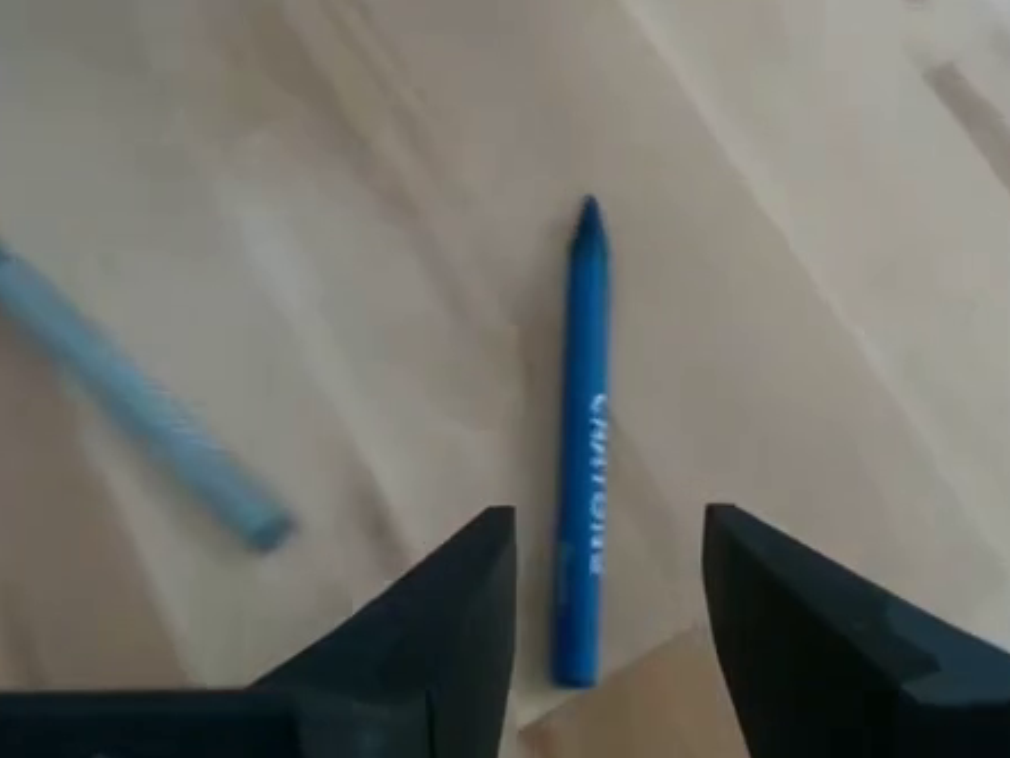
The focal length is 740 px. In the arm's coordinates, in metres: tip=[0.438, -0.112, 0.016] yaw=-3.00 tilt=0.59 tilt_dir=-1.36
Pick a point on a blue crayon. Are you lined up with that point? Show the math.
Blue crayon: at (581, 440)
Where the gripper would land: (614, 541)
Offset right in the image ≈ -0.006 m
Offset up in the image ≈ 0.018 m
Image right, in the arm's axes = (cos(yaw), sin(yaw)) = (cos(-3.00), sin(-3.00)) = (-0.990, -0.141)
Image up, in the arm's axes = (-sin(yaw), cos(yaw)) = (0.141, -0.990)
Move = offset right × image right + offset up × image up = -0.006 × (-0.990, -0.141) + 0.018 × (0.141, -0.990) = (0.008, -0.017) m
Target = tip + move = (0.438, -0.112) + (0.008, -0.017) = (0.446, -0.129) m
Distance to move = √(0.008² + (-0.017)²) = 0.019 m
Lined up (within 0.02 m)? 0.019 < 0.02, so yes
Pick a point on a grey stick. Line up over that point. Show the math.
Grey stick: at (128, 419)
Where the gripper would land: (614, 541)
Offset right in the image ≈ -0.091 m
Offset up in the image ≈ 0.022 m
Image right, in the arm's axes = (cos(yaw), sin(yaw)) = (cos(-3.00), sin(-3.00)) = (-0.990, -0.141)
Image up, in the arm's axes = (-sin(yaw), cos(yaw)) = (0.141, -0.990)
Move = offset right × image right + offset up × image up = -0.091 × (-0.990, -0.141) + 0.022 × (0.141, -0.990) = (0.093, -0.009) m
Target = tip + move = (0.438, -0.112) + (0.093, -0.009) = (0.531, -0.121) m
Distance to move = √(0.093² + (-0.009)²) = 0.093 m
Lined up to begin with (within 0.02 m)? 0.093 ≥ 0.02, so no
